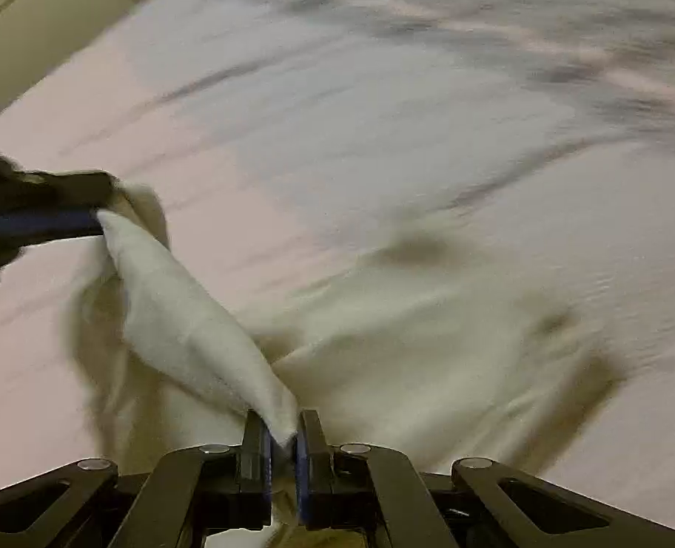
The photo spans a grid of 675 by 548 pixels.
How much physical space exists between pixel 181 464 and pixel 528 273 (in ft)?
0.771

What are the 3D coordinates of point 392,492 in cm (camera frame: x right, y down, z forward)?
(0.9, 3.4, 8.0)

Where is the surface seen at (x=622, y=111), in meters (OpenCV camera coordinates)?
(0.192, -0.106, 0.320)

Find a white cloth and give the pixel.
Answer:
(203, 327)

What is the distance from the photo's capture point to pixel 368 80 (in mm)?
461

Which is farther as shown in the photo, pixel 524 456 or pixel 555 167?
pixel 555 167

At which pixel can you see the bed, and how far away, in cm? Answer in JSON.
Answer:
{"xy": [506, 91], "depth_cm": 37.9}

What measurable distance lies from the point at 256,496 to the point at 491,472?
4.0cm

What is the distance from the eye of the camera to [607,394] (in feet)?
0.722

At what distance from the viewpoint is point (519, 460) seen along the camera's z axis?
0.648 feet

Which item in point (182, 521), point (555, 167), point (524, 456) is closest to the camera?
point (182, 521)

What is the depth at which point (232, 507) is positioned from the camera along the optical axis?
0.084 meters

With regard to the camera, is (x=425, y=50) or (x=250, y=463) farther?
(x=425, y=50)

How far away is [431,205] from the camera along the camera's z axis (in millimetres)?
344

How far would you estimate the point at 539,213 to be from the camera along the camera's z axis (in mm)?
304

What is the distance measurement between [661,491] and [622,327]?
0.081 metres

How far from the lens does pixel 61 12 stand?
1600 mm

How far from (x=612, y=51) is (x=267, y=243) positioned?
0.301 meters

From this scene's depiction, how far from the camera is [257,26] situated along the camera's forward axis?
0.634m
